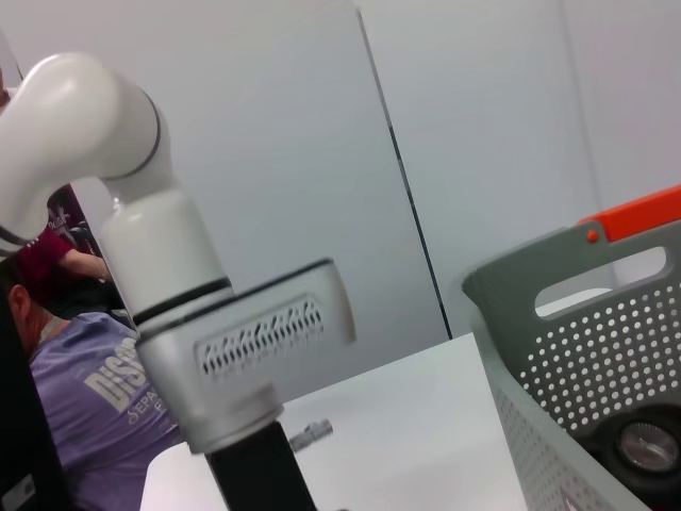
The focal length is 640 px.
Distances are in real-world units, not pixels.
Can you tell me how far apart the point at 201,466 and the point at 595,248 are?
47.2 centimetres

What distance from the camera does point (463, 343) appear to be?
78.0 centimetres

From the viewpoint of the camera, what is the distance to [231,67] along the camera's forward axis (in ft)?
2.444

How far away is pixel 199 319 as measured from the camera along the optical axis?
367 mm

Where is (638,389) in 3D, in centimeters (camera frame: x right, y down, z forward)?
(23.8, 10.5, 53.0)

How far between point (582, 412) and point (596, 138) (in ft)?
1.218

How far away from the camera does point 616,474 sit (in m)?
0.437

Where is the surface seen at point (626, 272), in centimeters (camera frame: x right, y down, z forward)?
(34.3, 1.5, 79.8)

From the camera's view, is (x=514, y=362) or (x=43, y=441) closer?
(x=514, y=362)

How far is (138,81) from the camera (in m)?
0.739

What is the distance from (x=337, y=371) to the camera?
875 mm

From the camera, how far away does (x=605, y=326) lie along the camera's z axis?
512 mm

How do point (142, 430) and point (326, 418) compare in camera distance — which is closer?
point (326, 418)

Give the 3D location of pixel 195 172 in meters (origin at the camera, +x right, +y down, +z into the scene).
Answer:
(-0.182, -0.104, 0.776)

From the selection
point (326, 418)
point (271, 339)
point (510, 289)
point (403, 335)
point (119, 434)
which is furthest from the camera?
point (119, 434)

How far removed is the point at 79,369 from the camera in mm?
1210

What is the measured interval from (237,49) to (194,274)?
43.0 cm

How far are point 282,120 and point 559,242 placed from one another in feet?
1.309

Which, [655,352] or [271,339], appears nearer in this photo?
[271,339]

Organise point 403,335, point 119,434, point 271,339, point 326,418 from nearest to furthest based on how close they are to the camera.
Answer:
point 271,339
point 326,418
point 403,335
point 119,434

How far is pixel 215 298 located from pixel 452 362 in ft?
1.393

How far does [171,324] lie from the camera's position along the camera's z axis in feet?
1.214

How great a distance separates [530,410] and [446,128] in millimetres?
499
